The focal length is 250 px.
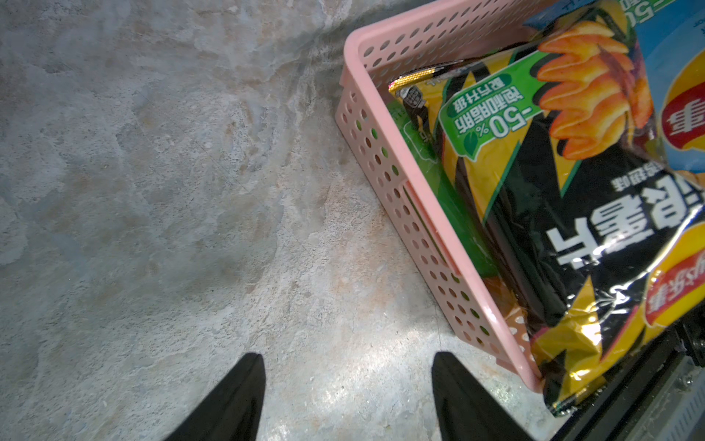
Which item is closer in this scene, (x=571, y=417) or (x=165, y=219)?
(x=165, y=219)

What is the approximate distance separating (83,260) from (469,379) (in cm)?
24.1

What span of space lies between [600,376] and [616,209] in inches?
3.81

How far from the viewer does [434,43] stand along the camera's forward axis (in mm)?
219

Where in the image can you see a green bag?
(454, 214)

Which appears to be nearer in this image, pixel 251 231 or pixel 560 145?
pixel 560 145

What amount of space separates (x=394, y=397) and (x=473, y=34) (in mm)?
327

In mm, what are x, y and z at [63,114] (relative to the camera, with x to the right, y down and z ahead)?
(-205, -74, 178)

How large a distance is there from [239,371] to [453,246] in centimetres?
13.5

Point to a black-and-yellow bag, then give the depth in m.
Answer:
(553,190), 0.145 m

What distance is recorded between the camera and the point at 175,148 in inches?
7.67

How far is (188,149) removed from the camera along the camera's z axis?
0.197 m

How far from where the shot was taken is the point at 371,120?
171 mm

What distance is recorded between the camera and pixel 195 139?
0.655ft

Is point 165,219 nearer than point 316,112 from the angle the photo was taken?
Yes

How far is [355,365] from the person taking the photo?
0.699 ft

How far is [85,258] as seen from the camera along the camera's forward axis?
0.171 metres

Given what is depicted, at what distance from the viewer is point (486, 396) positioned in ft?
0.234

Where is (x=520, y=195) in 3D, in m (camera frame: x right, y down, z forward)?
(0.105, -0.016, 0.150)
